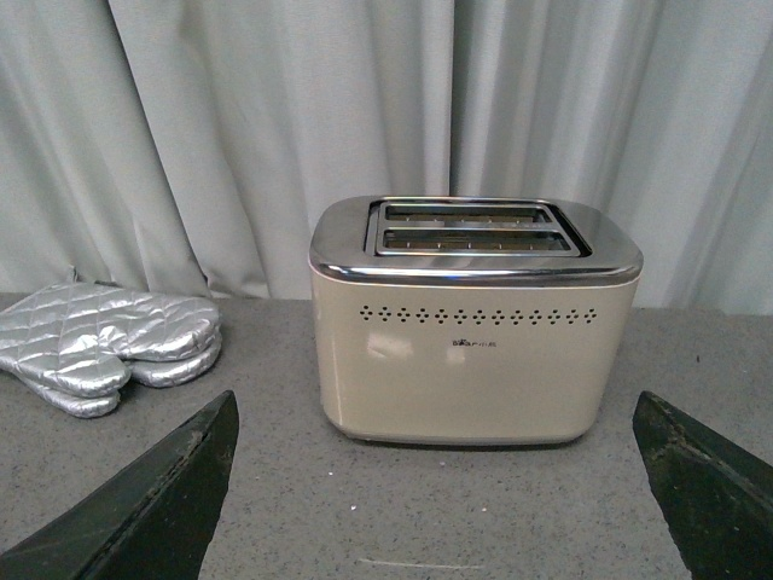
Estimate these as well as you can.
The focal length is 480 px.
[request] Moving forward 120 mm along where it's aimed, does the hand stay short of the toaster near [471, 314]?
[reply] Yes.
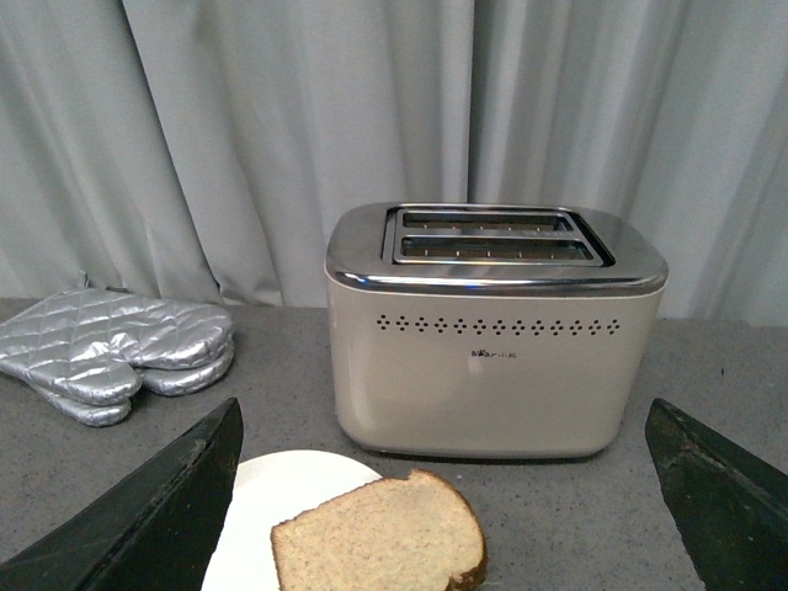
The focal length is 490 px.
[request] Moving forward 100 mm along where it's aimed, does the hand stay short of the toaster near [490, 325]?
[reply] Yes.
